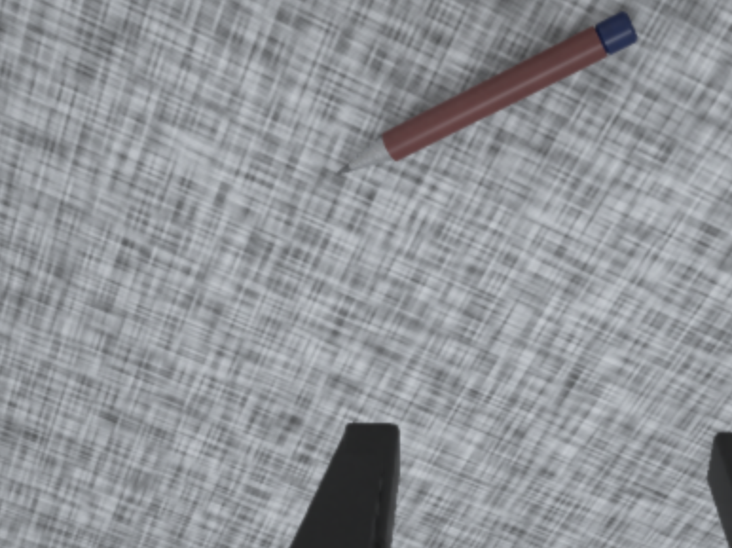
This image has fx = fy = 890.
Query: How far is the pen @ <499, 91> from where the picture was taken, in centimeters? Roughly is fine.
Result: 25 cm
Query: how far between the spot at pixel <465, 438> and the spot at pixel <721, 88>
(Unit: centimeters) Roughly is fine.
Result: 15 cm
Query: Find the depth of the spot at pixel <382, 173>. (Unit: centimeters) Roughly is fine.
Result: 27 cm
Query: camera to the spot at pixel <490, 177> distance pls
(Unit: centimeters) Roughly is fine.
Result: 27 cm
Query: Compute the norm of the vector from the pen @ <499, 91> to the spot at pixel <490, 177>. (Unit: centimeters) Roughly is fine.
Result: 3 cm
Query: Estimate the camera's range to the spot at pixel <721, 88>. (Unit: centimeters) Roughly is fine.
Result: 24 cm
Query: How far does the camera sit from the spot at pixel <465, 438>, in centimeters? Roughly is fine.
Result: 32 cm
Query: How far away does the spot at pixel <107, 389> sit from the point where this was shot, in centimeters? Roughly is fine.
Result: 33 cm
